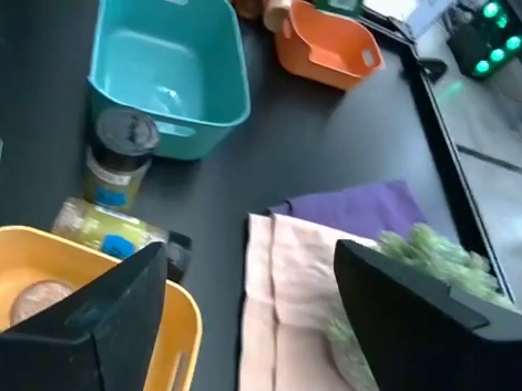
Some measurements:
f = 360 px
If the two vertical halves of the frame changed places, would the yellow-labelled jar at pixel (109, 234) be found to the right of the centre line? -> Yes.
Scanning this photo from top to bottom, which do you reach first, the dark-lidded jar at pixel (120, 150) or the yellow-labelled jar at pixel (109, 234)? -> The dark-lidded jar.
